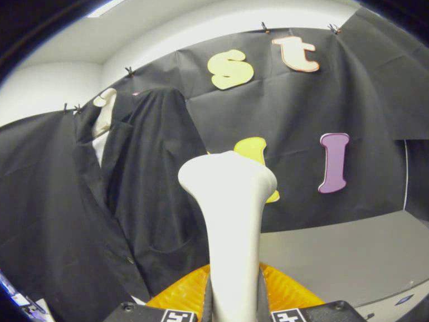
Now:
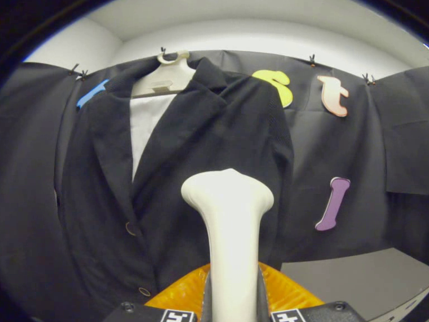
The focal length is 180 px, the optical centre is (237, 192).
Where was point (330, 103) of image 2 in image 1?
[294, 62]
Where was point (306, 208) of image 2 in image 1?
[301, 172]
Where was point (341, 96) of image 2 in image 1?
[307, 51]
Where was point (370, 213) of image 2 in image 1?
[382, 166]
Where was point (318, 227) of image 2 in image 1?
[322, 190]
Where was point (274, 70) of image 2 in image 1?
[227, 50]
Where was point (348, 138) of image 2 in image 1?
[331, 91]
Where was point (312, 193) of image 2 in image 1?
[304, 156]
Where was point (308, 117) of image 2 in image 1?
[276, 82]
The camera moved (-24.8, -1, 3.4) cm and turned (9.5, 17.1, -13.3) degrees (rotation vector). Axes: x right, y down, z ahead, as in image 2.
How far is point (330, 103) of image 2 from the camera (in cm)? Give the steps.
Match in image 1: (294, 62)
Lens distortion: too large to triangulate
Depth ≈ 69.0 cm
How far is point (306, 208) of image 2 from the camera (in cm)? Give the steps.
Match in image 1: (301, 172)
Lens distortion: too large to triangulate
Depth ≈ 74.5 cm
